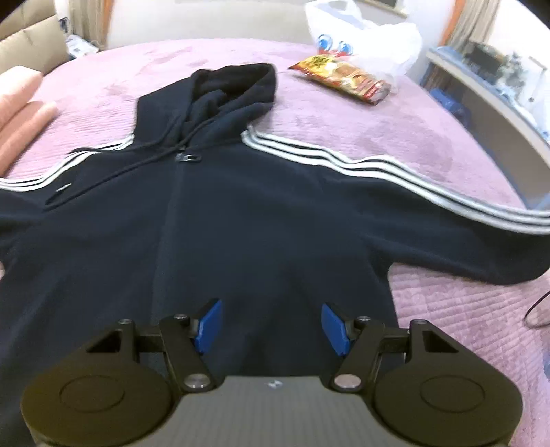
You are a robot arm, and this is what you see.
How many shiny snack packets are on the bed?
One
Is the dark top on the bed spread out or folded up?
Spread out
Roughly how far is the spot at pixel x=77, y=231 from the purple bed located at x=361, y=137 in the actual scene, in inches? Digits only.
20.5
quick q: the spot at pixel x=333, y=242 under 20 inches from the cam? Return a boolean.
True
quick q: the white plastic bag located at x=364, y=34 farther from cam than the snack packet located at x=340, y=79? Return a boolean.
True
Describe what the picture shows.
A dark navy top with white stripes along its sleeves lies spread out on a pink bed, with a shiny snack packet and a white plastic bag behind it and a black gripper in front.
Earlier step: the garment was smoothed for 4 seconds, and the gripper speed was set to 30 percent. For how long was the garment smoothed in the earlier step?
4 seconds
